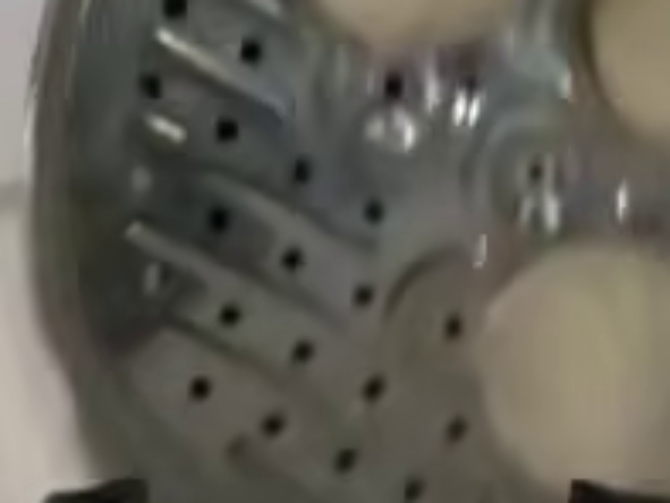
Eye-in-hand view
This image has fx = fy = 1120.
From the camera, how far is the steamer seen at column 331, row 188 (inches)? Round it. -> 13 inches
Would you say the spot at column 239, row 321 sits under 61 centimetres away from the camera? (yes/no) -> yes
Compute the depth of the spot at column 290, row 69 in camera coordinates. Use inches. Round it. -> 12 inches
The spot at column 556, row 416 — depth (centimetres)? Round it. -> 31 centimetres
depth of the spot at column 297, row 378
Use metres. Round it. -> 0.33 metres
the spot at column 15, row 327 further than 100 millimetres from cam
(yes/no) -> yes
